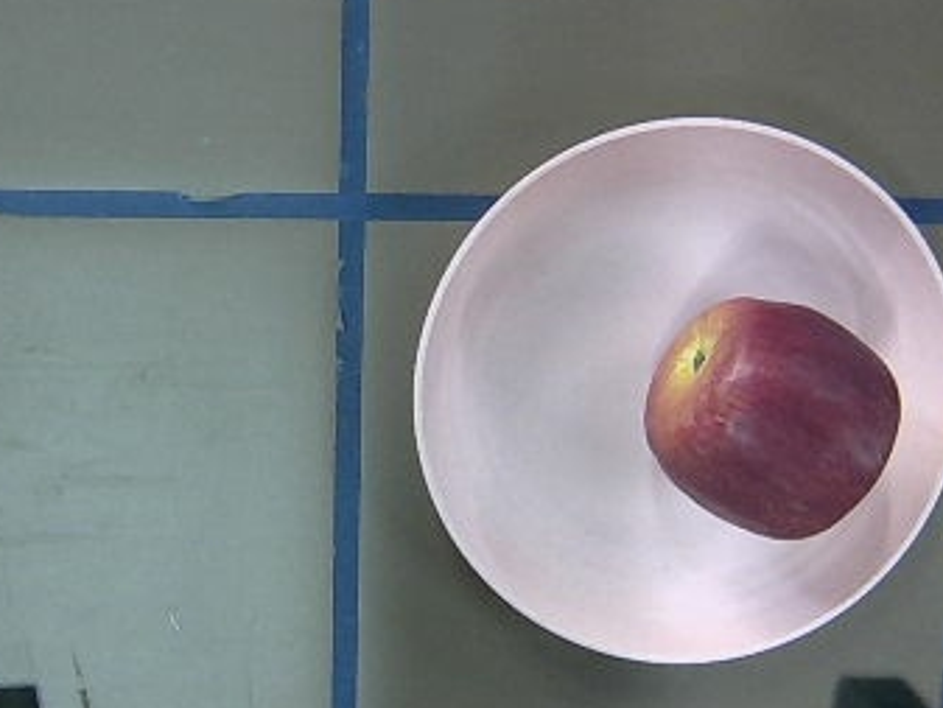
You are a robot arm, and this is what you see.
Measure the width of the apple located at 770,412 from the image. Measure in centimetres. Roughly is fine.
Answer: 8 centimetres.
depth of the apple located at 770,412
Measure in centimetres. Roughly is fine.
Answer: 42 centimetres.
